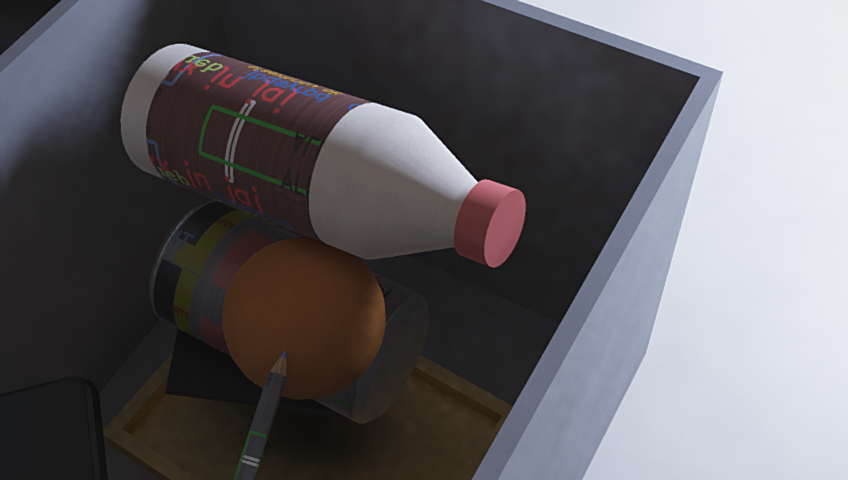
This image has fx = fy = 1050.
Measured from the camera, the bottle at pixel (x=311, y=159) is thirty-nine centimetres away.
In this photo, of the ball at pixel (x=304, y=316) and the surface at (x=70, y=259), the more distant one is the surface at (x=70, y=259).
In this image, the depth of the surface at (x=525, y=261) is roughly fifty-six centimetres.
